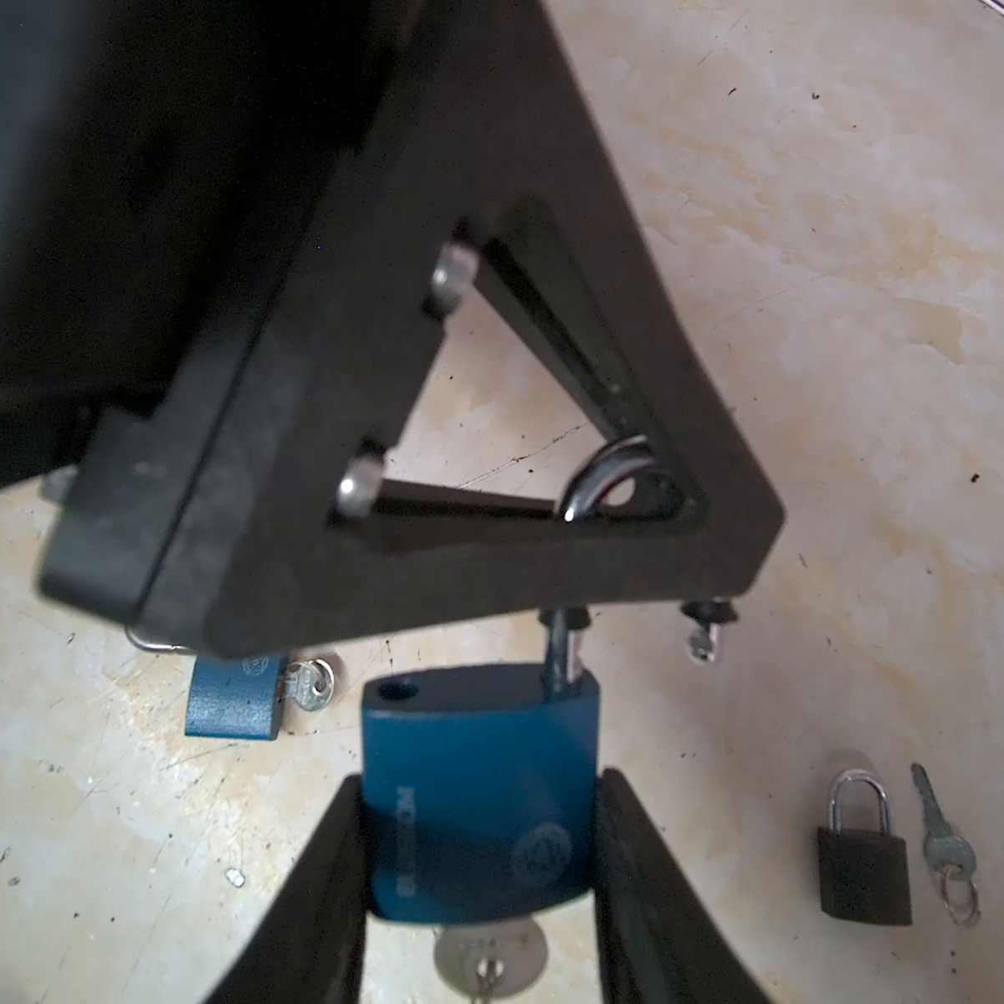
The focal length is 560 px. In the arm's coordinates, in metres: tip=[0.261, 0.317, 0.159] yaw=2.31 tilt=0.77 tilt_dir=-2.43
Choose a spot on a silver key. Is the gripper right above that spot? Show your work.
Silver key: pixel (489, 956)
Where the gripper would land: (465, 811)
Gap right in the picture ≈ 0.004 m
Gap up in the picture ≈ -0.018 m
Picture right, in the arm's axes = (cos(yaw), sin(yaw)) = (cos(2.31), sin(2.31)) = (-0.674, 0.739)
Picture up, in the arm's axes = (-sin(yaw), cos(yaw)) = (-0.739, -0.674)
Move = gap right × picture right + gap up × picture up = 0.004 × (-0.674, 0.739) + (-0.018) × (-0.739, -0.674) = (0.011, 0.015) m
New position = tip + move = (0.261, 0.317) + (0.011, 0.015) = (0.272, 0.332) m
Length of the move = √(0.011² + 0.015²) = 0.019 m
Lined up (within 0.02 m)? 0.019 < 0.02, so yes
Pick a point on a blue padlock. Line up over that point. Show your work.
Blue padlock: pixel (474, 783)
Where the gripper would land: (465, 811)
Gap right in the picture ≈ 0.001 m
Gap up in the picture ≈ 0.006 m
Picture right, in the arm's axes = (cos(yaw), sin(yaw)) = (cos(2.31), sin(2.31)) = (-0.674, 0.739)
Picture up, in the arm's axes = (-sin(yaw), cos(yaw)) = (-0.739, -0.674)
Move = gap right × picture right + gap up × picture up = 0.001 × (-0.674, 0.739) + 0.006 × (-0.739, -0.674) = (-0.005, -0.003) m
New position = tip + move = (0.261, 0.317) + (-0.005, -0.003) = (0.256, 0.314) m
Length of the move = √((-0.005)² + (-0.003)²) = 0.006 m
Lined up already (within 0.02 m)? 0.006 < 0.02, so yes
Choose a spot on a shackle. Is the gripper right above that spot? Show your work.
Shackle: pixel (610, 478)
Where the gripper would land: (465, 811)
Gap right in the picture ≈ 0.021 m
Gap up in the picture ≈ 0.046 m
Picture right, in the arm's axes = (cos(yaw), sin(yaw)) = (cos(2.31), sin(2.31)) = (-0.674, 0.739)
Picture up, in the arm's axes = (-sin(yaw), cos(yaw)) = (-0.739, -0.674)
Move = gap right × picture right + gap up × picture up = 0.021 × (-0.674, 0.739) + 0.046 × (-0.739, -0.674) = (-0.048, -0.015) m
New position = tip + move = (0.261, 0.317) + (-0.048, -0.015) = (0.213, 0.302) m
Length of the move = √((-0.048)² + (-0.015)²) = 0.050 m
Lined up (within 0.02 m)? 0.050 ≥ 0.02, so no
